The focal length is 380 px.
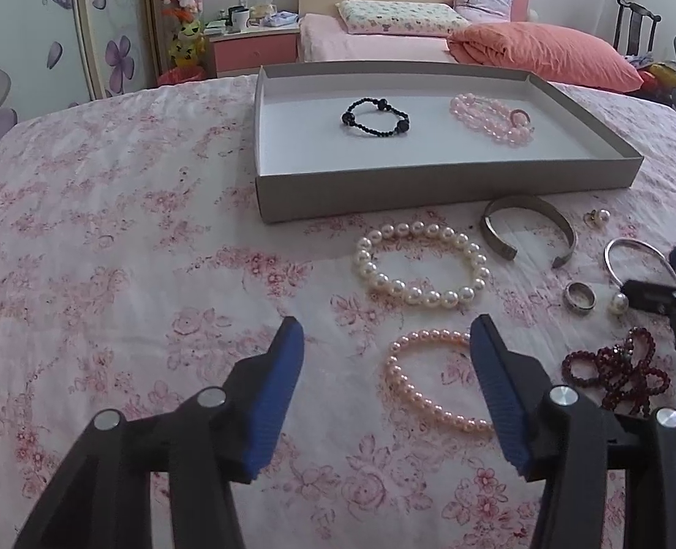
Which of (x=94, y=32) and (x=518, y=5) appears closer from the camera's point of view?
(x=94, y=32)

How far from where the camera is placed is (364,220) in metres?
0.229

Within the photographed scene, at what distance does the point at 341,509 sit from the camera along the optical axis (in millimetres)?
125

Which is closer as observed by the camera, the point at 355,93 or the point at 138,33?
the point at 355,93

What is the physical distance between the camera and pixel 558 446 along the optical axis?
6.1cm

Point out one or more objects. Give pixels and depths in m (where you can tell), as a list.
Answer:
- pink pearl bracelet [438, 385]
- round table [82, 262]: 0.203 m
- nightstand [250, 46]: 1.591 m
- white pearl bracelet [421, 264]
- grey tray [451, 190]: 0.228 m
- bed [451, 37]: 1.330 m

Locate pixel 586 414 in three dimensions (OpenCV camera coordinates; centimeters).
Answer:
(5.1, 3.2, 6.4)

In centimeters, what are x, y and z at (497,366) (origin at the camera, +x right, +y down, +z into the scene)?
(4.1, 2.5, 9.0)

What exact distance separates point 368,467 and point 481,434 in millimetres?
50

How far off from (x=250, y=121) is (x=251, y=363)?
27.9cm

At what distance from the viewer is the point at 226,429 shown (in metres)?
0.075

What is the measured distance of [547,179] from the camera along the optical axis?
0.234m

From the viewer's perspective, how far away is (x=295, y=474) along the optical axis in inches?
5.27

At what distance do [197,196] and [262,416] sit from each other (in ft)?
0.657

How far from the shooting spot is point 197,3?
150.7cm

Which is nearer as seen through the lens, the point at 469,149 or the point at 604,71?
the point at 469,149

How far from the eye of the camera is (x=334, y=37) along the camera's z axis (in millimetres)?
1459
